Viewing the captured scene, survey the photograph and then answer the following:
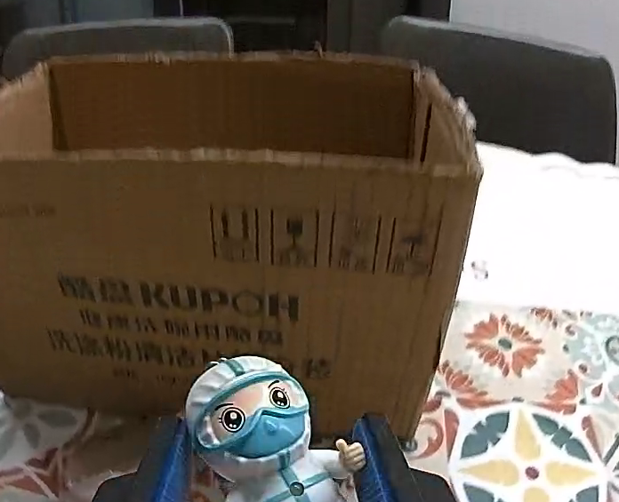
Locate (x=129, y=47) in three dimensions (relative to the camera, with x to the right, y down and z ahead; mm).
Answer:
(-236, -277, 673)

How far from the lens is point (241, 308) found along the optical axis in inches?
8.50

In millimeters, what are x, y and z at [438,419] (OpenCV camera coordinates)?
(70, 89, 278)

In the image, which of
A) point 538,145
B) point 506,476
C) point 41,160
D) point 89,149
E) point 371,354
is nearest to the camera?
point 41,160

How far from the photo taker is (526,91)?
72.7cm

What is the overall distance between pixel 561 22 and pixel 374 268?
1.356 meters

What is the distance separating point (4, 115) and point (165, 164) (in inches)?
5.73

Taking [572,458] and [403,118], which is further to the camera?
[403,118]

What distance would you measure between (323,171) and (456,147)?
0.067 metres

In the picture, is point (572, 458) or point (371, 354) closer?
point (371, 354)

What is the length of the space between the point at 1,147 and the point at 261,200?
16.8 cm

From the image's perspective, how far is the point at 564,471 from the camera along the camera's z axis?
24.7 centimetres

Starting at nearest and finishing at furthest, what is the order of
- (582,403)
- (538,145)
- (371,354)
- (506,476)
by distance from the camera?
(371,354) → (506,476) → (582,403) → (538,145)

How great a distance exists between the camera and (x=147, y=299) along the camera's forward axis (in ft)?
0.712

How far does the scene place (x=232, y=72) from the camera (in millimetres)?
306

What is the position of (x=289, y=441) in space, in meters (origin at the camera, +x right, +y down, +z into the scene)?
(-0.004, 0.036, 0.101)

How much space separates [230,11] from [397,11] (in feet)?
6.330

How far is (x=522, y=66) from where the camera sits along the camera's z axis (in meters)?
0.724

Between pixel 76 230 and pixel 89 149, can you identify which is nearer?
pixel 76 230

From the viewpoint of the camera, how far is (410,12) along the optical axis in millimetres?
1423

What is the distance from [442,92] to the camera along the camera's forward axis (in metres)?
0.255

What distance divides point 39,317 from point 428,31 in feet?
2.256

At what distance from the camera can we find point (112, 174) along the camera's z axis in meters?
0.185
